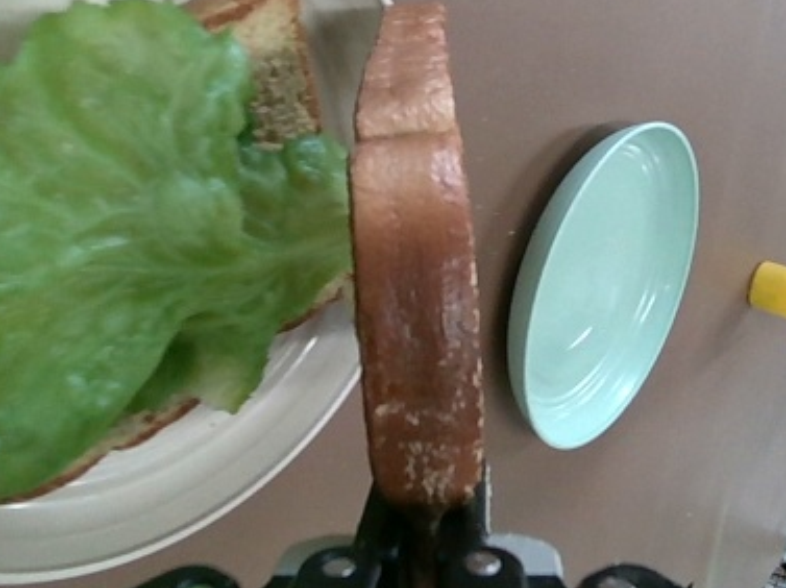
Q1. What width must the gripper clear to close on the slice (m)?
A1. 0.019 meters

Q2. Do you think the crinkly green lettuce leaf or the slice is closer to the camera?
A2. The slice

